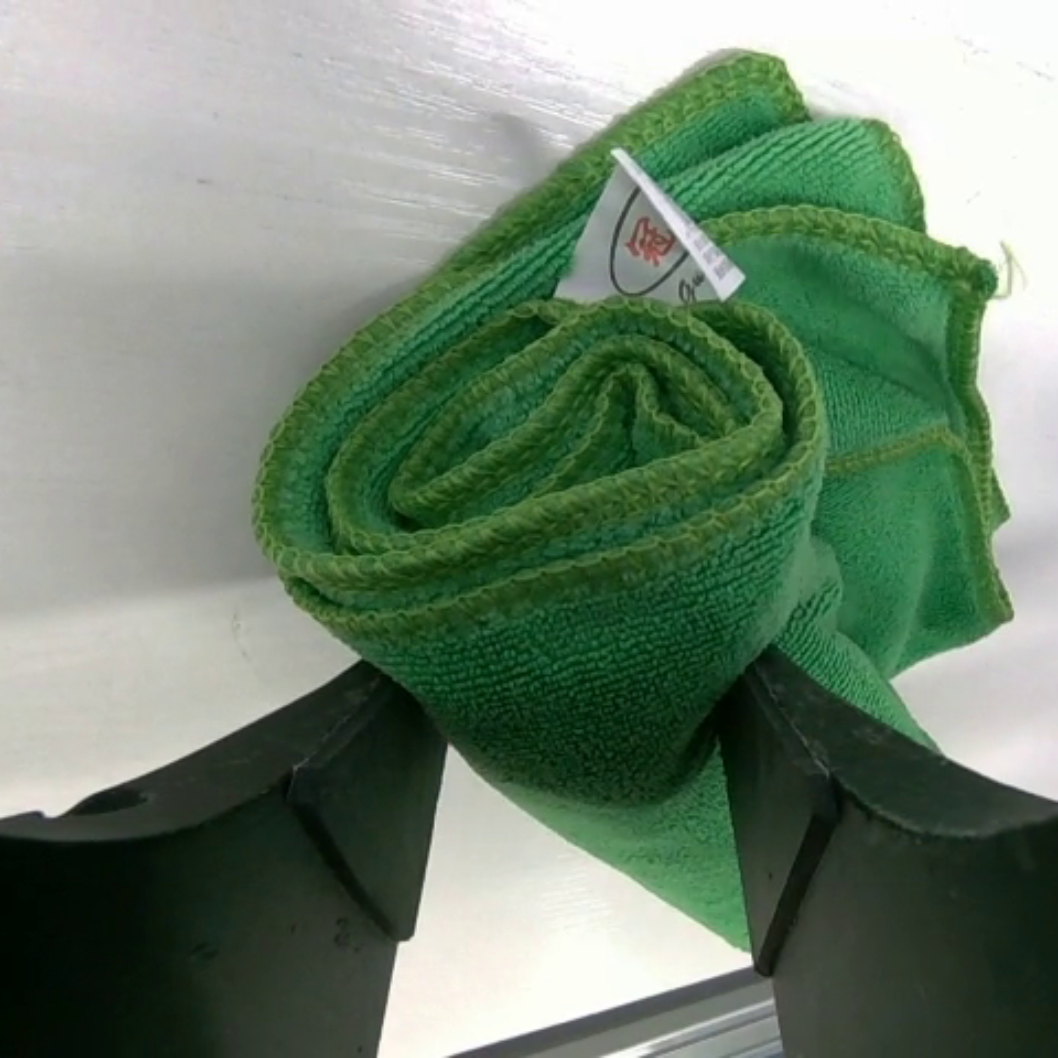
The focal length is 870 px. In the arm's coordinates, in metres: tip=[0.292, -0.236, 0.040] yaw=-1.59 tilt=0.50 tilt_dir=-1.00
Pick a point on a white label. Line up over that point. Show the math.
White label: at (649, 241)
Going straight down, the gripper lands at: (582, 635)
Offset right in the image ≈ 0.018 m
Offset up in the image ≈ 0.062 m
Image right, in the arm's axes = (cos(yaw), sin(yaw)) = (cos(-1.59), sin(-1.59)) = (-0.019, -1.000)
Image up, in the arm's axes = (-sin(yaw), cos(yaw)) = (1.000, -0.019)
Move = offset right * image right + offset up * image up = 0.018 * (-0.019, -1.000) + 0.062 * (1.000, -0.019) = (0.062, -0.019) m
Goal = tip + move = (0.292, -0.236) + (0.062, -0.019) = (0.354, -0.255) m
Length of the move = sqrt(0.062^2 + (-0.019)^2) = 0.065 m
Already lined up (within 0.02 m)? 0.065 >= 0.02, so no
